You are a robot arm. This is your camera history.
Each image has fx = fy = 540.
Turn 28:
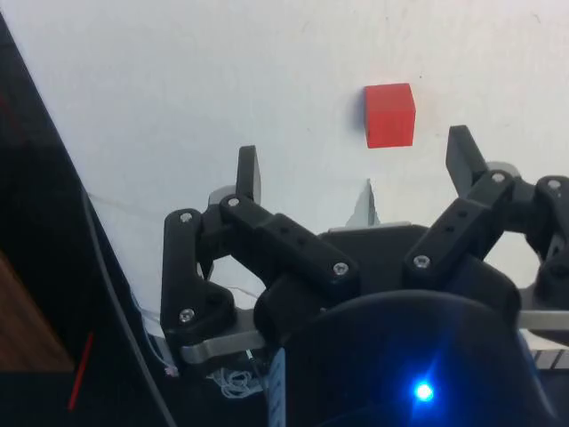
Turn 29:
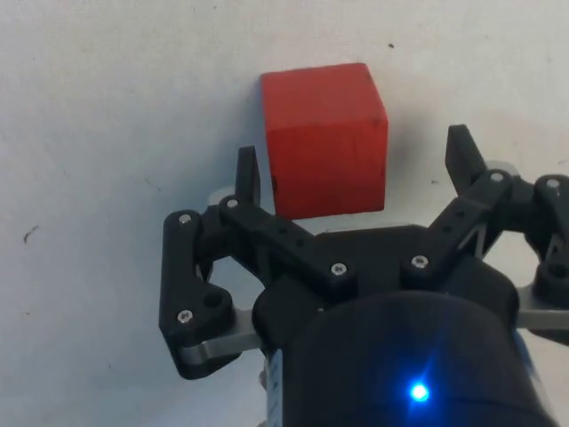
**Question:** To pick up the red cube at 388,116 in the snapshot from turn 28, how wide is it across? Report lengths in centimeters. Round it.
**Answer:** 5 cm

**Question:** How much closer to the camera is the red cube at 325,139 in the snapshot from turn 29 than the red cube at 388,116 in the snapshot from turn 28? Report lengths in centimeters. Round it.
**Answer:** 35 cm

